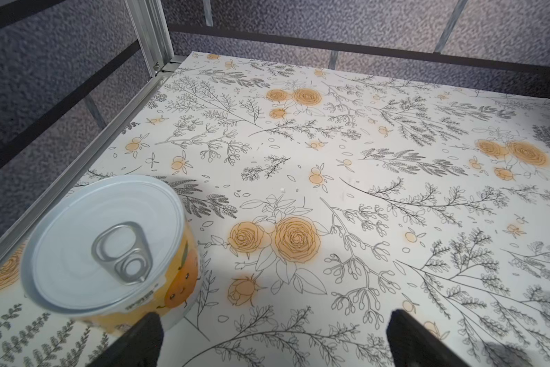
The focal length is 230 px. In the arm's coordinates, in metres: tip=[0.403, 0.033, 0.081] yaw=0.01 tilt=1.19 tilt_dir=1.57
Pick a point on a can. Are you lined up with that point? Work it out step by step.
Can: pixel (111, 265)
Where the gripper would land if lowered straight down: (268, 350)
Gap right in the picture ~ -0.078 m
Gap up in the picture ~ 0.023 m
Picture right, in the arm's axes = (cos(yaw), sin(yaw)) = (cos(0.01), sin(0.01)) = (1.000, 0.010)
Picture up, in the arm's axes = (-sin(yaw), cos(yaw)) = (-0.010, 1.000)
Move = gap right * picture right + gap up * picture up = -0.078 * (1.000, 0.010) + 0.023 * (-0.010, 1.000) = (-0.078, 0.022) m
New position = tip + move = (0.403, 0.033) + (-0.078, 0.022) = (0.325, 0.055) m
Length of the move = sqrt((-0.078)**2 + 0.022**2) = 0.081 m
Lined up (within 0.02 m)? 0.081 >= 0.02, so no
